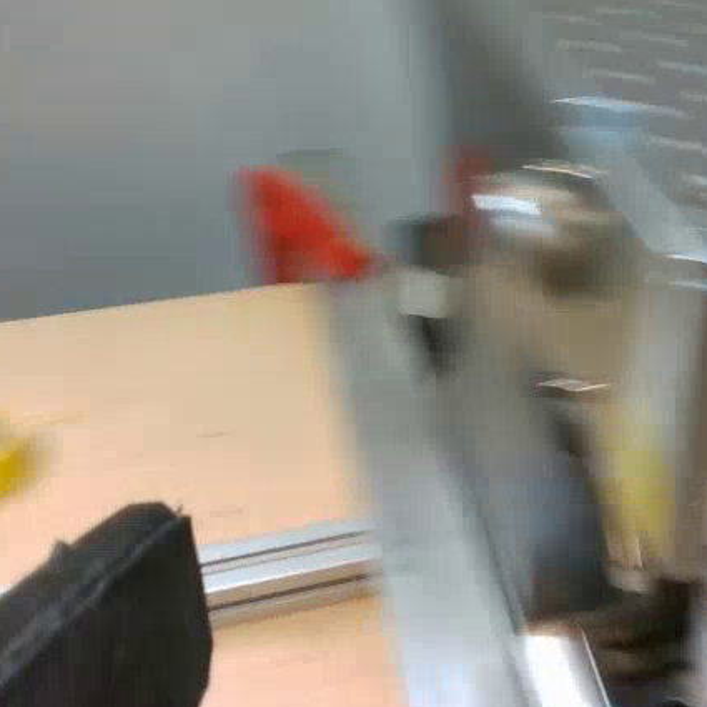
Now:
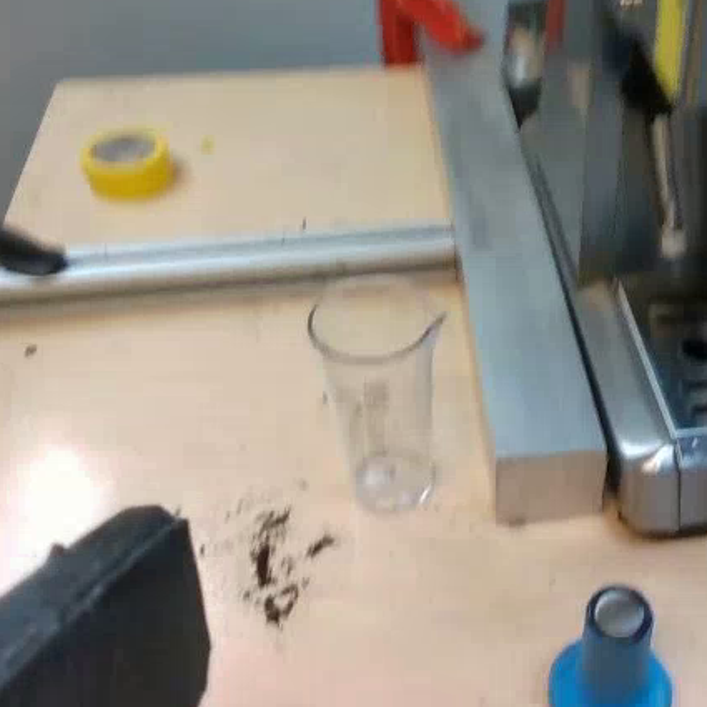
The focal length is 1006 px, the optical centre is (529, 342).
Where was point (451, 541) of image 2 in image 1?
out of view
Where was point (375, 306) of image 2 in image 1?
out of view
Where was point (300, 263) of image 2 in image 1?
hidden
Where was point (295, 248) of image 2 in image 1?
hidden
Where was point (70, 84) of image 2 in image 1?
out of view
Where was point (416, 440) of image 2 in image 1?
out of view
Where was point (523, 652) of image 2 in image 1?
out of view
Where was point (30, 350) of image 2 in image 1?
out of view
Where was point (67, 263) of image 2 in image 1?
out of view
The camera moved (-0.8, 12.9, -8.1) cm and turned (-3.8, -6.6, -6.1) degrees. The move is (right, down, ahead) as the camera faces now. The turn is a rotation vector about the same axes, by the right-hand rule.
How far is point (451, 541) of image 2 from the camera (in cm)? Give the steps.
Match in image 1: out of view, so can't triangulate
Depth ≈ 47.4 cm
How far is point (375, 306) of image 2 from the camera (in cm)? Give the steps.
Match in image 1: out of view, so can't triangulate
Depth ≈ 45.2 cm
